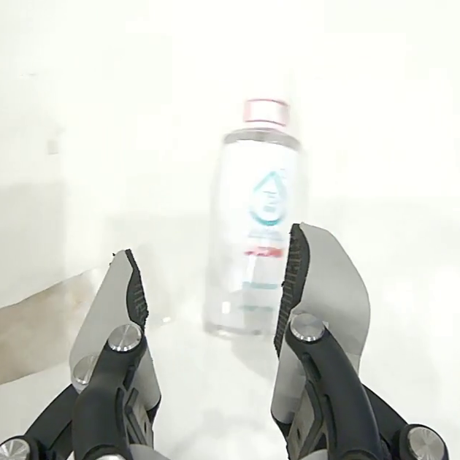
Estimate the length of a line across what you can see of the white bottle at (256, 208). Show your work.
Physical span ≈ 10.6 cm
Opposite edges: (247, 334), (265, 99)
Apparent span = sqrt((265 - 247)^2 + (334 - 99)^2) = 236 px
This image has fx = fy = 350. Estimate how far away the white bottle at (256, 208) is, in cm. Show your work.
Distance = focal length * physical span / apparent span = 350 * 10.6 / 236 = 15.7 cm
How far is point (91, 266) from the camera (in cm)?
21.3
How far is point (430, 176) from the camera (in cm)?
17.6
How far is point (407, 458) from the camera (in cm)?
6.7
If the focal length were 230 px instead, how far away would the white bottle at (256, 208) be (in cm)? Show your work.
Distance = focal length * physical span / apparent span = 230 * 10.6 / 236 = 10.3 cm
